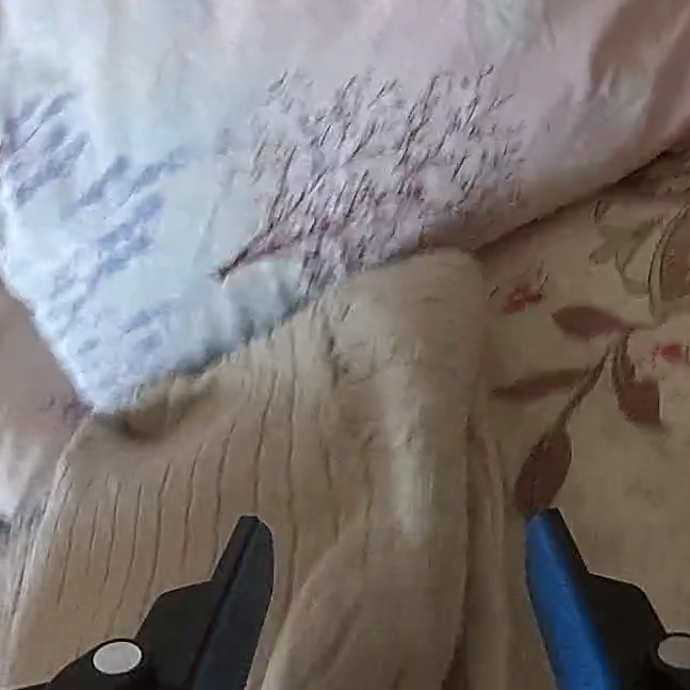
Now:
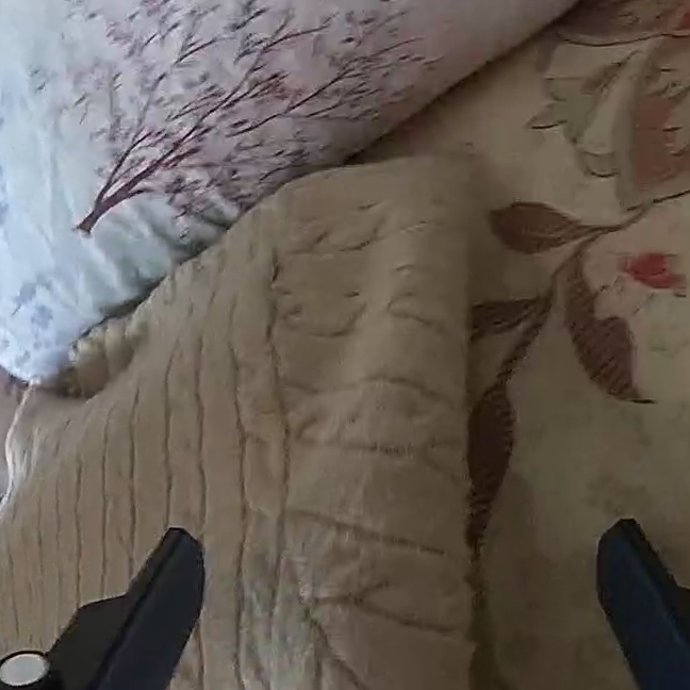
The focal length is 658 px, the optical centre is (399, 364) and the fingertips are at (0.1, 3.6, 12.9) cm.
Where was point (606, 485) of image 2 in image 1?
[636, 487]
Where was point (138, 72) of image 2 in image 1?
[312, 161]
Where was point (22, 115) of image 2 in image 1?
[198, 168]
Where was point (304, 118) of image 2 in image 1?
[429, 225]
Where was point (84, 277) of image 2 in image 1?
[202, 315]
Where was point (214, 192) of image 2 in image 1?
[340, 267]
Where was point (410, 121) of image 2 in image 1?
[499, 241]
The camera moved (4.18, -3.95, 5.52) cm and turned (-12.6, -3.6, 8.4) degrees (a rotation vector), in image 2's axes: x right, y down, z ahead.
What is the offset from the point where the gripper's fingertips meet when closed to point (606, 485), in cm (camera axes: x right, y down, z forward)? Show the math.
Same point in image 1: (636, 487)
Lens distortion: large, but it mostly cancels out here
Without the rotation = (636, 487) rotated by (12.6, 3.6, -8.4) degrees = (686, 303)
Parallax in y = 303 - 485 = -182 px
Pixels from centre = 303 - 364 = -61 px
Depth = (focal length * move down - pixels from centre * move ahead) / parallax = (658 * (-3.95) - (-61) * 5.52) / (-182) = (-2599.1 - (-336.72)) / (-182) = -2262.38 / (-182) = 12.4 cm
Right of the camera ≈ 4.1 cm
Down from the camera ≈ 2.4 cm
Offset = (right, down, depth) - fingertips = (4.1, 2.4, 12.4) - (0.1, 3.6, 12.9) = (4.0, -1.2, -0.5) cm
Is that point where the fingertips would close? maybe
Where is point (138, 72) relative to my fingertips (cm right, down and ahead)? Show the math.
Same point in image 1: (312, 161)
Lens distortion: too large to triangulate
Depth ≈ 16.6 cm
Right of the camera ≈ -7.5 cm
Down from the camera ≈ -8.4 cm
Offset = (right, down, depth) - fingertips = (-7.5, -8.4, 16.6) - (0.1, 3.6, 12.9) = (-7.6, -12.0, 3.7) cm
Is that point where the fingertips would close? no
